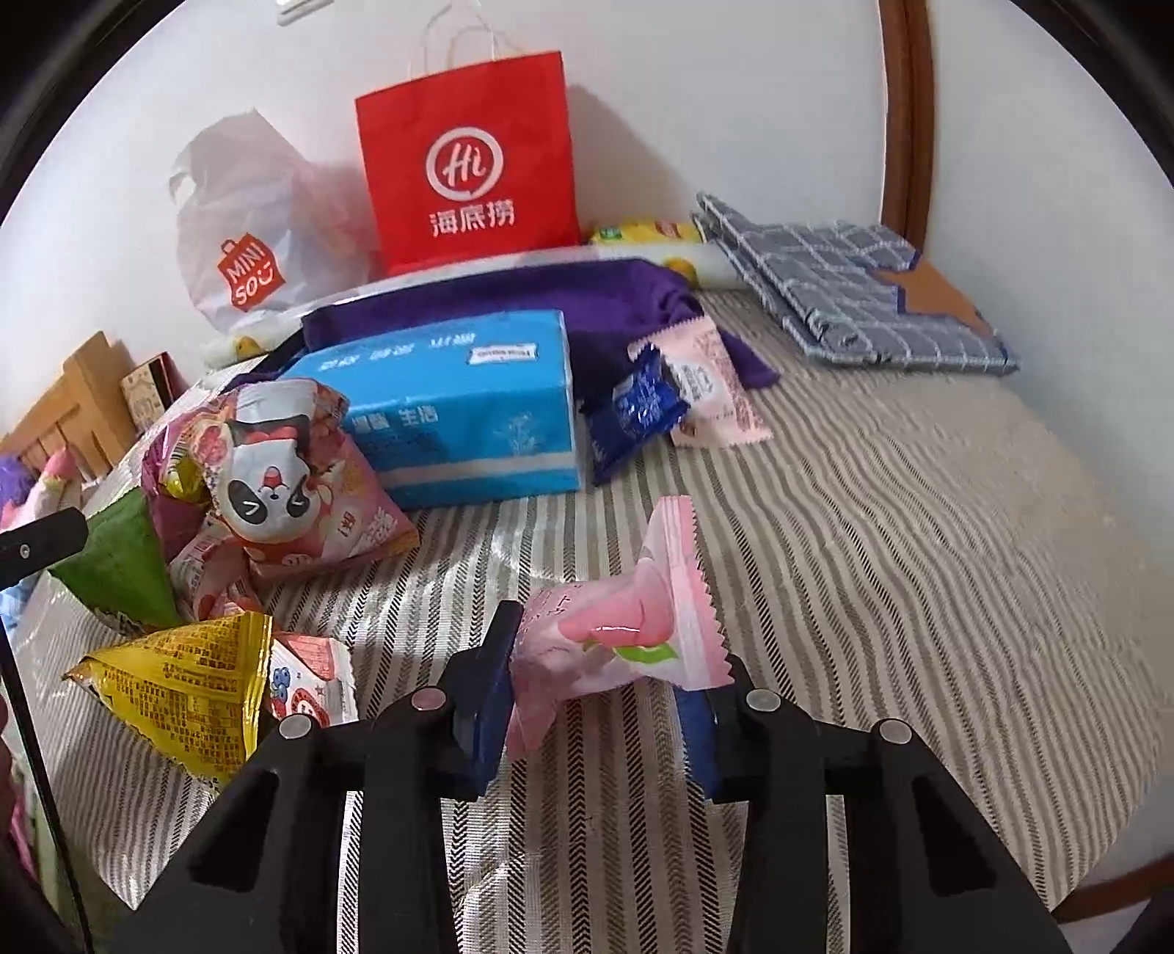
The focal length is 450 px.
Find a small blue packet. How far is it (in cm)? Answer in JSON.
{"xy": [646, 405], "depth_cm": 19.0}
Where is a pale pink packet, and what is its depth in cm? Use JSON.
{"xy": [588, 637], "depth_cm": 9.7}
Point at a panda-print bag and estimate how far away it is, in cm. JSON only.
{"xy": [295, 492], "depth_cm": 11.3}
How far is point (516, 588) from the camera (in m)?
0.15
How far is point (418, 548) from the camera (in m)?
0.17
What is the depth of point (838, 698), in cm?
11.5
